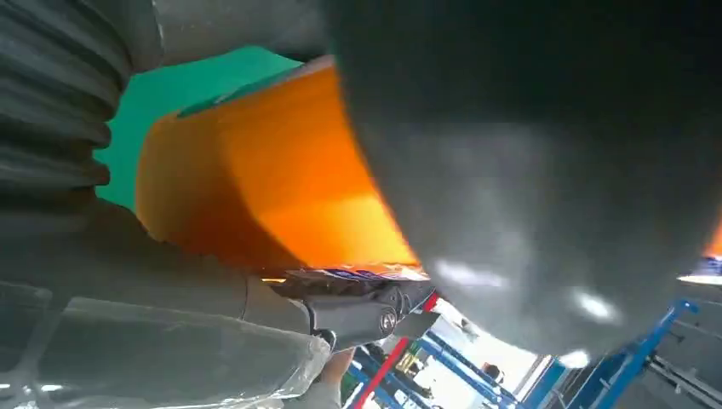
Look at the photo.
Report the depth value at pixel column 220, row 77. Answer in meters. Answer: 0.292 meters.
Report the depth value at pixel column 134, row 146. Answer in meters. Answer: 0.263 meters.
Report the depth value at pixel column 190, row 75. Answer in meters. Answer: 0.269 meters.
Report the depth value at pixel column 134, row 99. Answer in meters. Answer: 0.244 meters.
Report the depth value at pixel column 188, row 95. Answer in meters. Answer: 0.276 meters.
